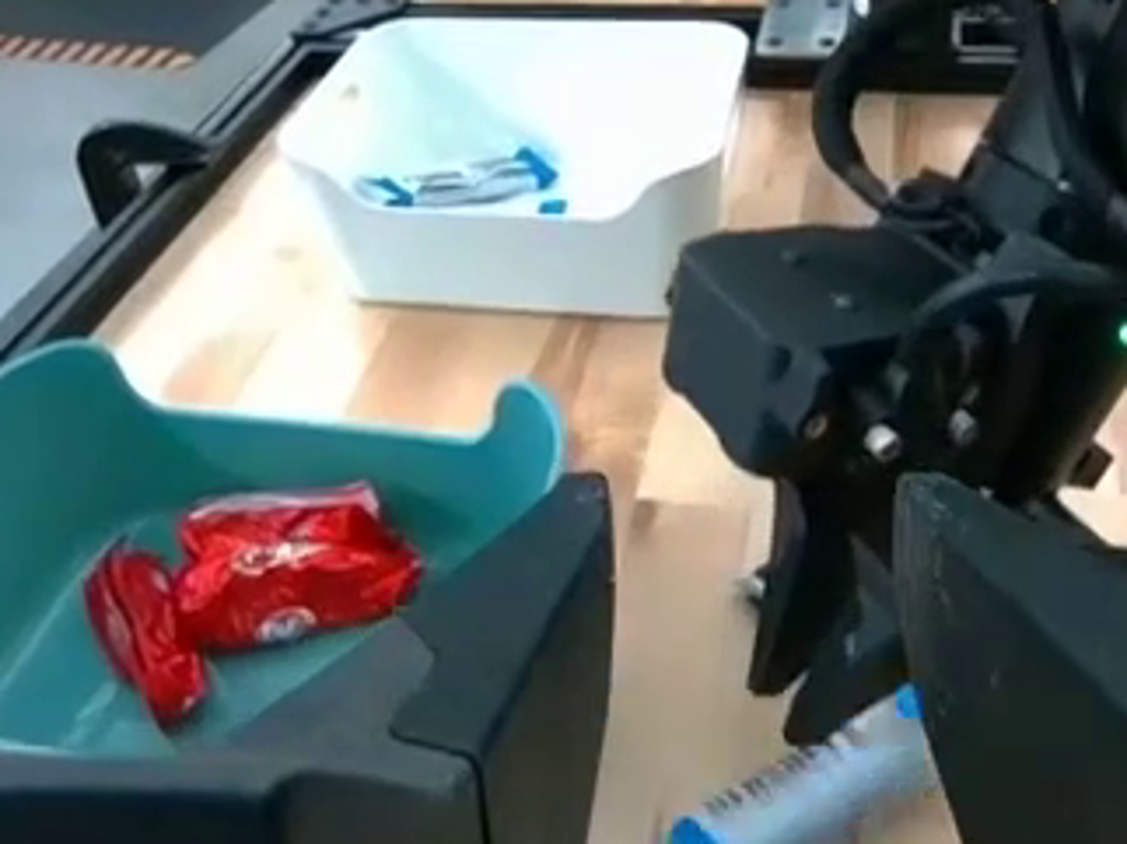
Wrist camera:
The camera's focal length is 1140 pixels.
Which way does the red candy bar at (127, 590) travel if it's shoved inward, toward the photo's middle, left or right?
right
If you ran np.flipud on the photo, which side would the red candy bar appear on, left or right?
left
